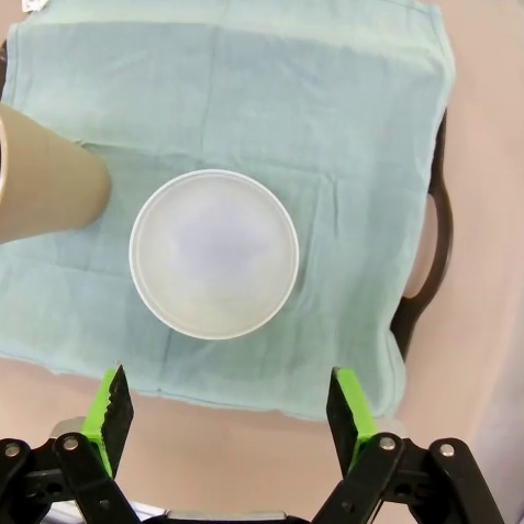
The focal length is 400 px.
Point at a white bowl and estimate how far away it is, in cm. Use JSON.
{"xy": [214, 249], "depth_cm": 30.9}
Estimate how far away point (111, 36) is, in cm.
28.3
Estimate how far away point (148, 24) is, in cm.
27.7
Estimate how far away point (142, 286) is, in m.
0.27
